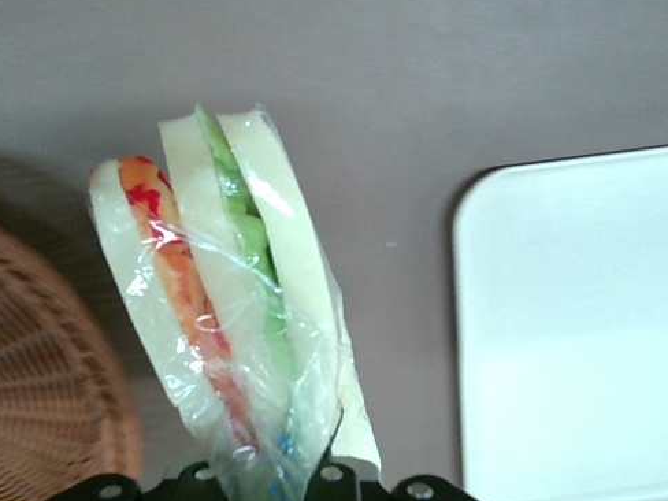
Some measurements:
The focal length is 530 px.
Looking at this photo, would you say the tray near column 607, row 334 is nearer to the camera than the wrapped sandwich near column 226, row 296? no
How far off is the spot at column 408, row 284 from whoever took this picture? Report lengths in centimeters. Roughly 32.3 cm from the viewpoint.
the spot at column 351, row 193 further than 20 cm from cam yes
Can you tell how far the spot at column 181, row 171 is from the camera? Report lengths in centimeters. It's 12.4 cm away.
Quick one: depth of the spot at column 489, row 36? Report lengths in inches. About 11.1 in from the camera.
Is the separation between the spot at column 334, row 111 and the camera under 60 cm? yes
